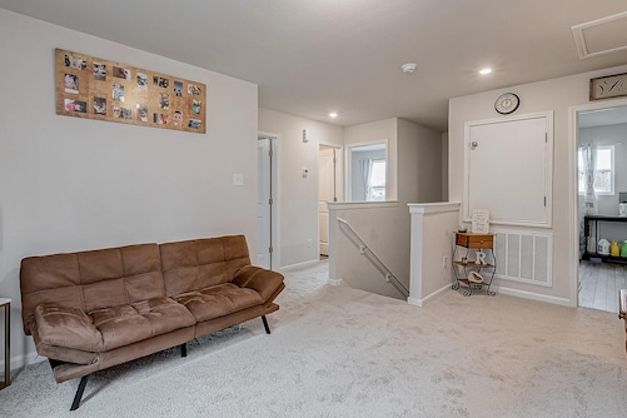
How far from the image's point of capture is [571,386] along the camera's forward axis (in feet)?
7.42

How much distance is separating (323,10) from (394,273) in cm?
427

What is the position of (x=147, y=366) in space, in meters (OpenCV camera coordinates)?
(-1.16, 1.08, 2.30)

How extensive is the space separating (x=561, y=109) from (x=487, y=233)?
1.56 m

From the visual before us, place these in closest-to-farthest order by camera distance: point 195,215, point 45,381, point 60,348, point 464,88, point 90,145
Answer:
point 60,348
point 45,381
point 90,145
point 195,215
point 464,88

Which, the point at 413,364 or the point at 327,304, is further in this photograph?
the point at 327,304

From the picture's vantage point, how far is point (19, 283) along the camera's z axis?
7.19 ft

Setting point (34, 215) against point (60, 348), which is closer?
point (60, 348)

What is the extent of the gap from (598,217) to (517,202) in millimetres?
3609

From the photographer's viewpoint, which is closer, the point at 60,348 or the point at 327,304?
the point at 60,348

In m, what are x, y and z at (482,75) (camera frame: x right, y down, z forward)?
(1.78, -1.42, 3.65)

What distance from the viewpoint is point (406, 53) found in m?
3.00

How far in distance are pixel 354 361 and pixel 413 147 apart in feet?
15.0

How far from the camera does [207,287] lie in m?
2.88

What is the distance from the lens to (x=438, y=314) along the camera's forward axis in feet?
11.4

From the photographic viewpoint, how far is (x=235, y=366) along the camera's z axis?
2.35 meters

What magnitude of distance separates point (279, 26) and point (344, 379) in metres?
2.52

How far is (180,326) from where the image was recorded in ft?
7.19

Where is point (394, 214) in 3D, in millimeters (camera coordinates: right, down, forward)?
(1297, 78, 5588)

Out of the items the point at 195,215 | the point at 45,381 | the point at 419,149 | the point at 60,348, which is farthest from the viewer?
the point at 419,149

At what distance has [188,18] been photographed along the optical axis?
2300mm

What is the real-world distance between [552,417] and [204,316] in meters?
2.10

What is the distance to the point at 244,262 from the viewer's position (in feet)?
10.6
